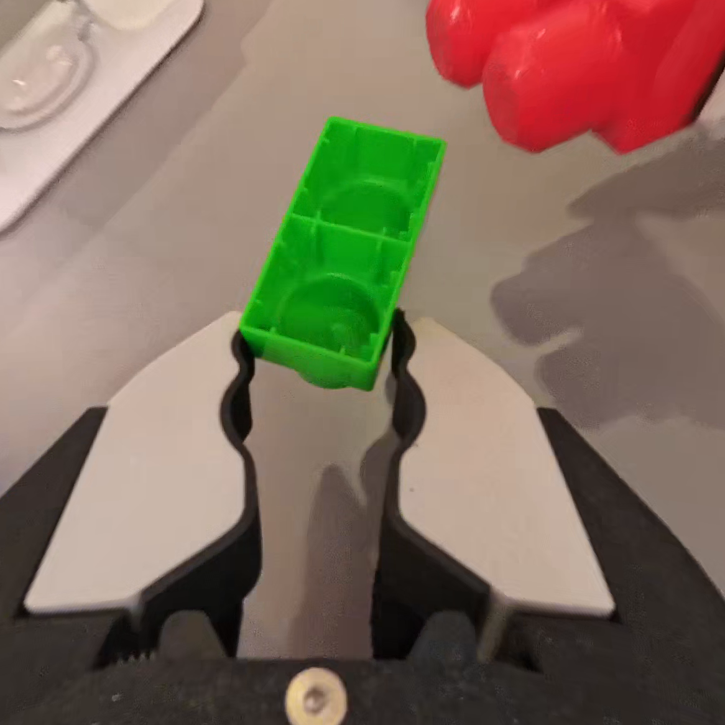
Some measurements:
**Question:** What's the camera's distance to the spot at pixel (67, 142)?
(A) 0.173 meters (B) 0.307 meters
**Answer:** (B) 0.307 meters

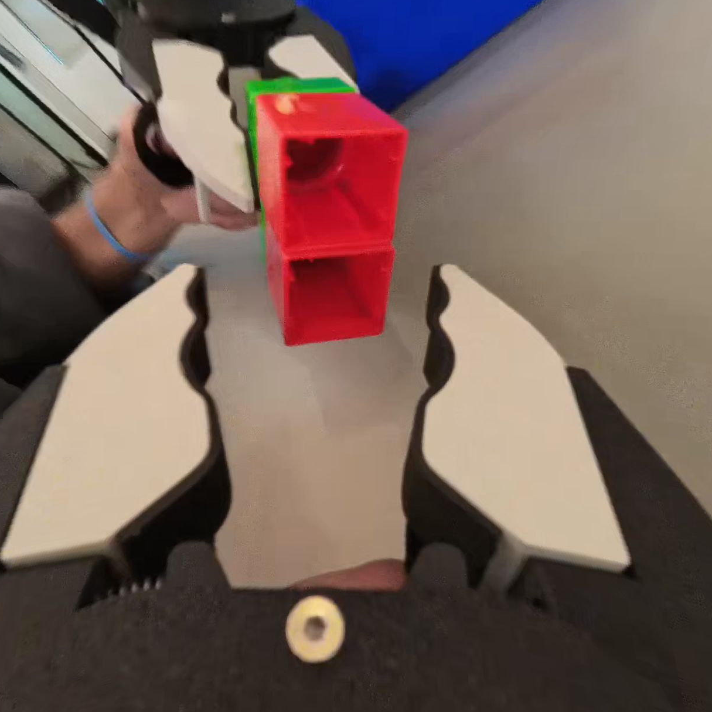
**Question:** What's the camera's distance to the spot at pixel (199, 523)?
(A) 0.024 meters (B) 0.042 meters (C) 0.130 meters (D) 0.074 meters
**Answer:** (D) 0.074 meters

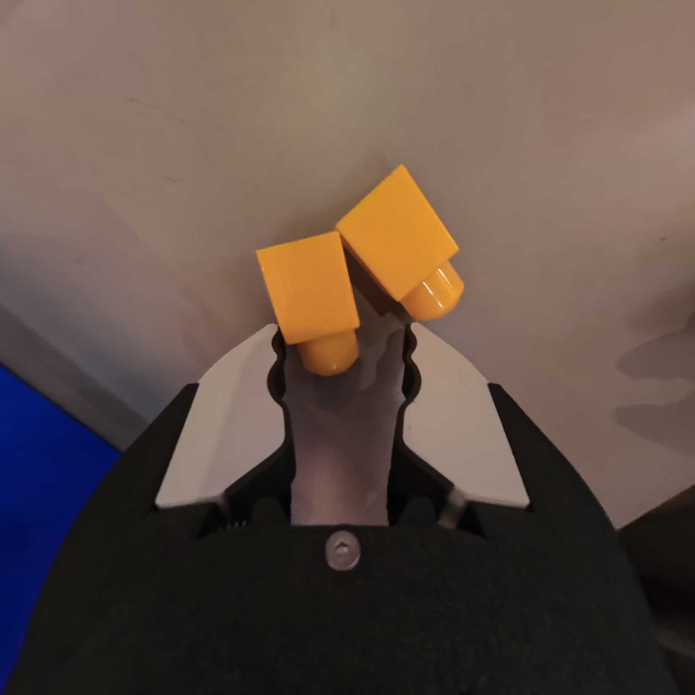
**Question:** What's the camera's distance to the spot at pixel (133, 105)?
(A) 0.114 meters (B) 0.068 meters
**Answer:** (A) 0.114 meters

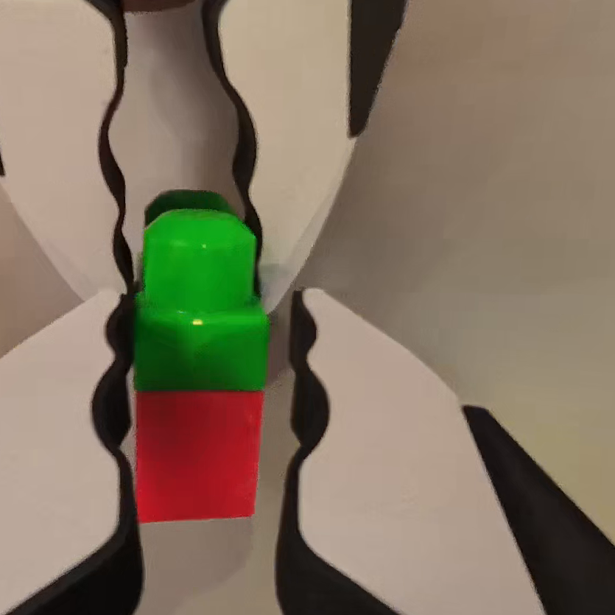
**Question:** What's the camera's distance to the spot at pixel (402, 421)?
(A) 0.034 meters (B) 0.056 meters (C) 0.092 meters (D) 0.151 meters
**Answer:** (C) 0.092 meters

